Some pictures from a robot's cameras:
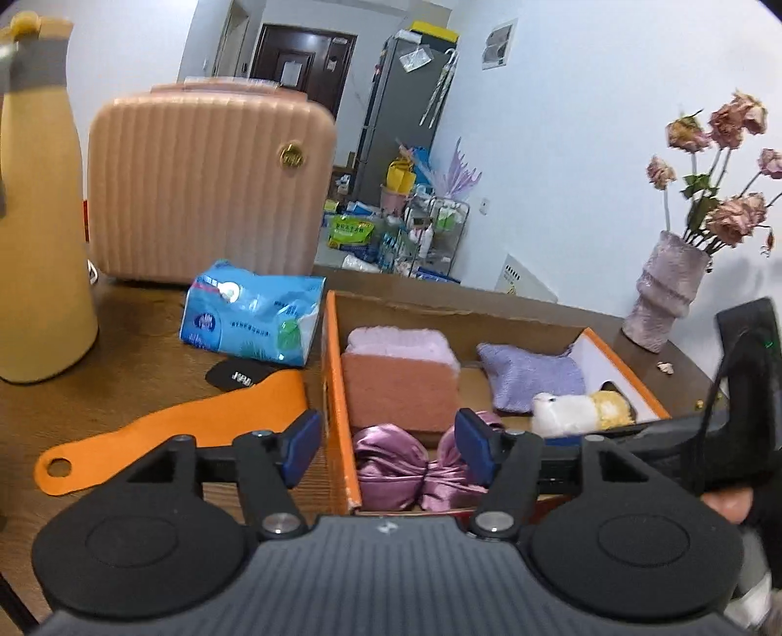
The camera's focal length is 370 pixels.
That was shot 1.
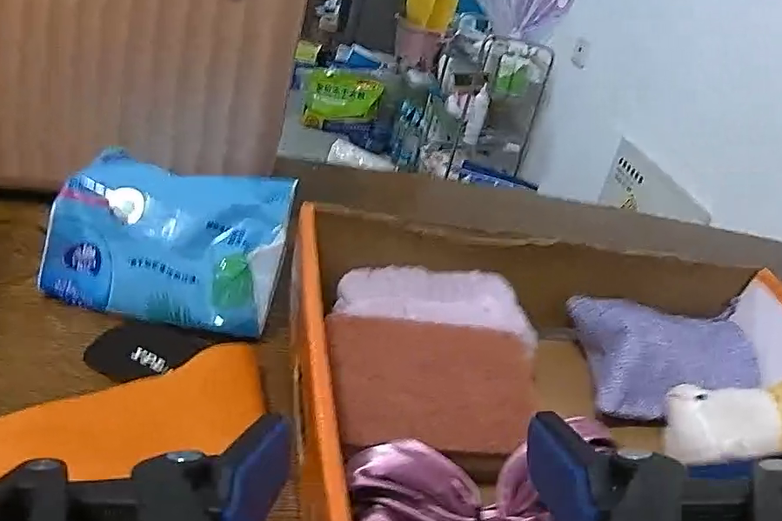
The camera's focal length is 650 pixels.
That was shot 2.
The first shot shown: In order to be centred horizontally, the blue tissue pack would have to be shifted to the right.
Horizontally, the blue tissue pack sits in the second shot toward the left.
